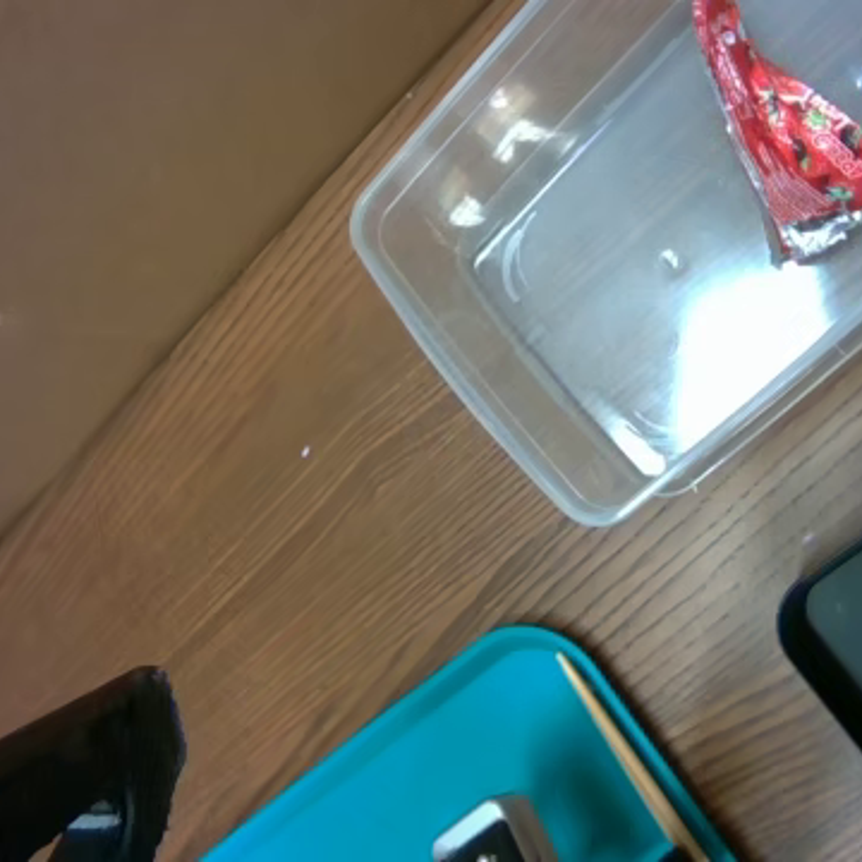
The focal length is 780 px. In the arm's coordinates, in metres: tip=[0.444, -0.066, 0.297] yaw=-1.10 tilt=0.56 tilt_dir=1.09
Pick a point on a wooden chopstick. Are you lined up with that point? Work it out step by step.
Wooden chopstick: at (645, 786)
Where the gripper would land: (762, 509)
Gap right in the image ≈ -0.056 m
Gap up in the image ≈ -0.143 m
Image right, in the arm's axes = (cos(yaw), sin(yaw)) = (cos(-1.10), sin(-1.10)) = (0.454, -0.891)
Image up, in the arm's axes = (-sin(yaw), cos(yaw)) = (0.891, 0.454)
Move = gap right × image right + gap up × image up = -0.056 × (0.454, -0.891) + (-0.143) × (0.891, 0.454) = (-0.153, -0.015) m
Target = tip + move = (0.444, -0.066) + (-0.153, -0.015) = (0.291, -0.081) m
Length of the move = √((-0.153)² + (-0.015)²) = 0.154 m
Lined up (within 0.02 m)? 0.154 ≥ 0.02, so no
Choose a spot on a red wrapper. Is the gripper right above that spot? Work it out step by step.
Red wrapper: at (827, 175)
Where the gripper would land: (762, 509)
Gap right in the image ≈ 0.031 m
Gap up in the image ≈ 0.158 m
Image right, in the arm's axes = (cos(yaw), sin(yaw)) = (cos(-1.10), sin(-1.10)) = (0.454, -0.891)
Image up, in the arm's axes = (-sin(yaw), cos(yaw)) = (0.891, 0.454)
Move = gap right × image right + gap up × image up = 0.031 × (0.454, -0.891) + 0.158 × (0.891, 0.454) = (0.155, 0.044) m
Target = tip + move = (0.444, -0.066) + (0.155, 0.044) = (0.599, -0.022) m
Length of the move = √(0.155² + 0.044²) = 0.161 m
Lined up (within 0.02 m)? 0.161 ≥ 0.02, so no
